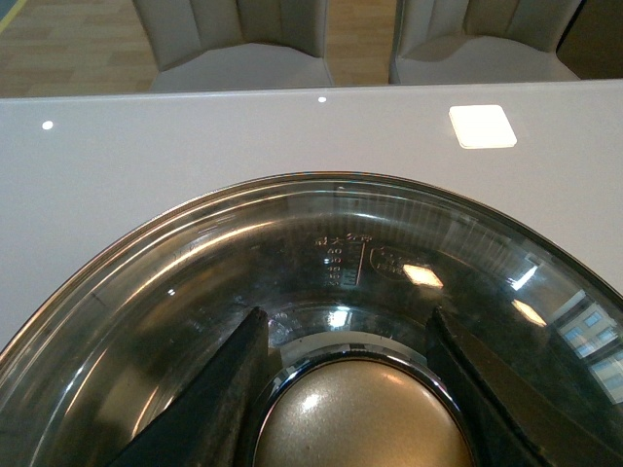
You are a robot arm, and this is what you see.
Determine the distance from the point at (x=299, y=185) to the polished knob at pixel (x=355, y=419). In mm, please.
~125 mm
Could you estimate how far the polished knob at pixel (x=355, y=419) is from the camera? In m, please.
Roughly 0.074 m from the viewpoint.
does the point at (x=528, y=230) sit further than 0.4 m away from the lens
No.
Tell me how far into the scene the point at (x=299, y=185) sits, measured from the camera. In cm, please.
Roughly 18.3 cm.
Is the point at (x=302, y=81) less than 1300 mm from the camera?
Yes.
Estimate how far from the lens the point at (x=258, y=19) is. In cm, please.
It's roughly 103.9 cm from the lens.
